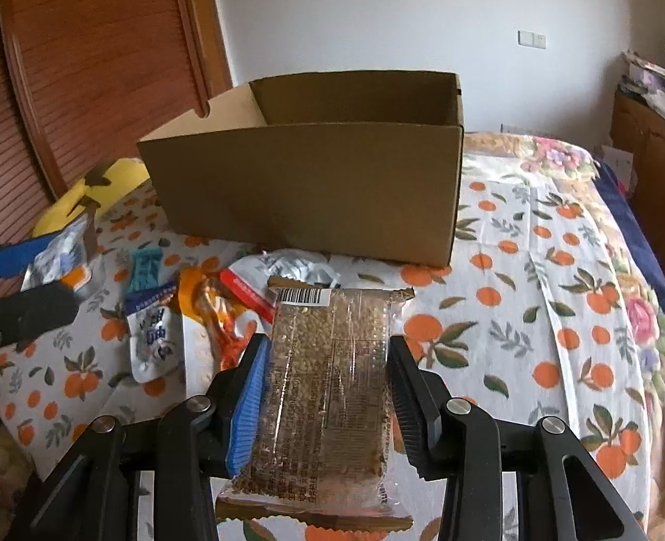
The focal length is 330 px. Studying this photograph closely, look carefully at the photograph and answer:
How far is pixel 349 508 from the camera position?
0.251 ft

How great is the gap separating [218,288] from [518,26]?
6.513 ft

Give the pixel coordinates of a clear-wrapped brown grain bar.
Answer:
(328, 395)

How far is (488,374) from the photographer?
0.187 m

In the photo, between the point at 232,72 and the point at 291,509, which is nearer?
the point at 291,509

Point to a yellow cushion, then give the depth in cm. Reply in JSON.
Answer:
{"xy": [85, 192], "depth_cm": 59.0}

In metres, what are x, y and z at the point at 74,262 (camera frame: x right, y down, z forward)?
(-0.101, -0.002, 0.100)

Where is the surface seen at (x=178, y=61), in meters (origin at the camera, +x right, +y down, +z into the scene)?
(-0.549, -0.740, 0.900)

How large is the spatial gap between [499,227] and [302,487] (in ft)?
0.963

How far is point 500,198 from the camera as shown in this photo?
33.0cm

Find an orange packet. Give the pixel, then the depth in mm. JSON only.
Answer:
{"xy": [215, 310], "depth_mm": 236}

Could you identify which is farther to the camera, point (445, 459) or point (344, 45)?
point (344, 45)

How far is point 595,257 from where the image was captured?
243 mm

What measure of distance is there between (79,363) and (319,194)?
0.261 m

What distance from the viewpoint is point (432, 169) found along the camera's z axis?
20.3cm

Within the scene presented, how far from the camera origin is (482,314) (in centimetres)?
22.2

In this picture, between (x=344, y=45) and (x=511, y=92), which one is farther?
(x=344, y=45)

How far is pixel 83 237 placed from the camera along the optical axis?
0.351 feet

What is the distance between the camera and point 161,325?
22.5 centimetres

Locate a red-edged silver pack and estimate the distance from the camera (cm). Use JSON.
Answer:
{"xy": [282, 272], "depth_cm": 24.6}

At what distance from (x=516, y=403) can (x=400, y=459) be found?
0.079 metres
